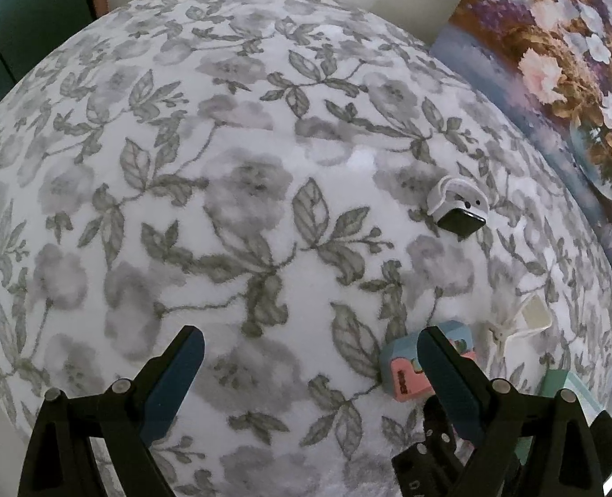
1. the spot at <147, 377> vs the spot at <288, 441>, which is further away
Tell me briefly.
The spot at <288, 441> is further away.
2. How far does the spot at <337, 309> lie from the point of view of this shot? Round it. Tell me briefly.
I'd say 0.17 m.
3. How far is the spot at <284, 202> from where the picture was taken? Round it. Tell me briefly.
Estimated at 0.19 m.
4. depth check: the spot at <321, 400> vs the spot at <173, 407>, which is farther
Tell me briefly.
Probably the spot at <321, 400>.
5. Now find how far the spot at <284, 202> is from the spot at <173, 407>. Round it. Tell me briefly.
roughly 0.14 m
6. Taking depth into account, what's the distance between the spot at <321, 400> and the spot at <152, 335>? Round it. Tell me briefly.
Straight line: 0.11 m.
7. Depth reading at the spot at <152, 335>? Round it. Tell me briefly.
The camera is 0.15 m from the spot at <152, 335>.
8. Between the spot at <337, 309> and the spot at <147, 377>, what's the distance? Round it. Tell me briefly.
Roughly 0.12 m in a straight line.
